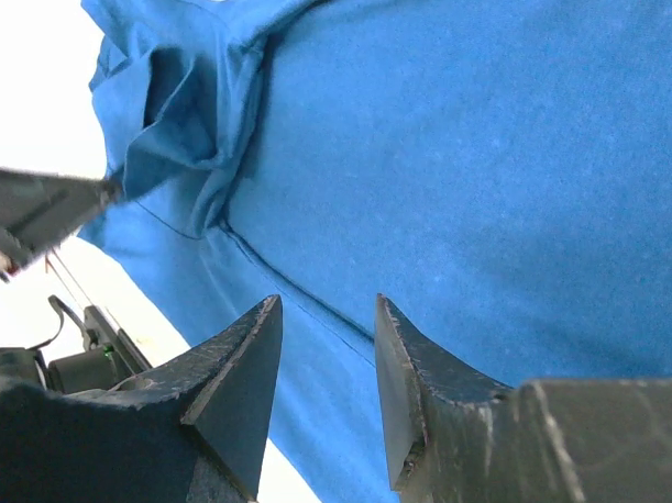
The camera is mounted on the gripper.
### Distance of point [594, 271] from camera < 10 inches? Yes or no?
yes

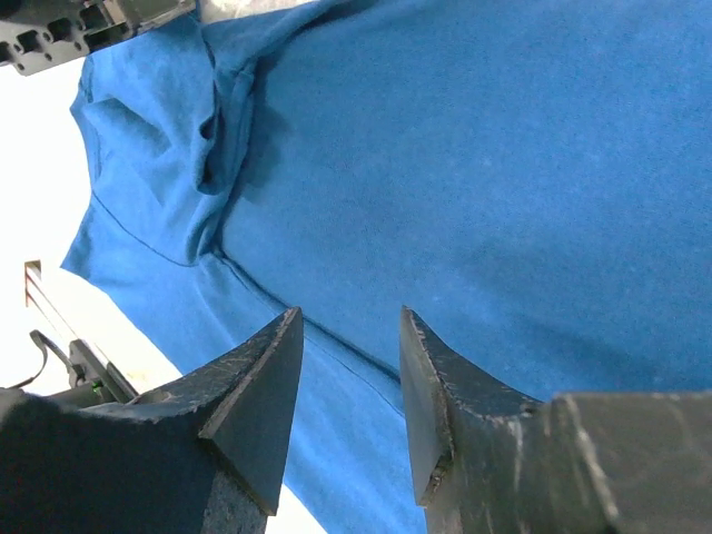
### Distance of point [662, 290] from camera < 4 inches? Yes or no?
no

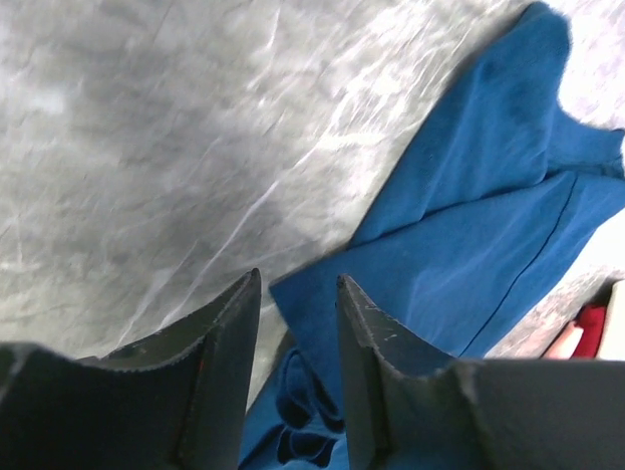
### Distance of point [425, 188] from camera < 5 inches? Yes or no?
no

